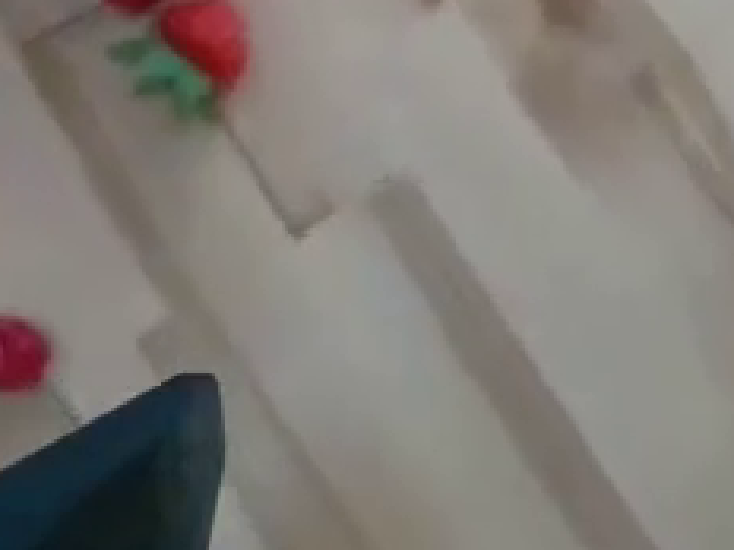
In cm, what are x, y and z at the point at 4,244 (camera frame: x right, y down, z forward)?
(-11.2, -1.0, 33.6)

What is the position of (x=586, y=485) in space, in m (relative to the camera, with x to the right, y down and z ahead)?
(0.069, 0.066, 0.318)

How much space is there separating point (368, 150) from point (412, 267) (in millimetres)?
42

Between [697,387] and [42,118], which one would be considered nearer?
[697,387]

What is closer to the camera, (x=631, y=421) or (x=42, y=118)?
(x=631, y=421)

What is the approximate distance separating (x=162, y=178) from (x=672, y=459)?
0.608 feet

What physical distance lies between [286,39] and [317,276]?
8.1 cm

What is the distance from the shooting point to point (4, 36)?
348 millimetres

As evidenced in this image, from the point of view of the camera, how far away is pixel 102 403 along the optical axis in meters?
0.326

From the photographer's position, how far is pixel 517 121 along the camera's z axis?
0.340 metres

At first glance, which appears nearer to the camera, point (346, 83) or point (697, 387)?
point (697, 387)

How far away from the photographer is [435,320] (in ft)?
1.077

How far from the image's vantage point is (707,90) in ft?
1.117

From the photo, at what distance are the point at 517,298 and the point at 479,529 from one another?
7.3cm

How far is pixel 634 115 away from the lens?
339mm

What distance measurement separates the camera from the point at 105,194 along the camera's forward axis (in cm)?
33.8

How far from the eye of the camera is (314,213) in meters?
0.336

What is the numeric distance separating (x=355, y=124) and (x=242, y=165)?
3.9 centimetres

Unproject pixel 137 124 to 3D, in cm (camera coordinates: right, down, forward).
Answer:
(-7.3, -4.9, 34.2)

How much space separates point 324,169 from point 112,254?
7.2cm

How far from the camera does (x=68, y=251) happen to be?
335 millimetres
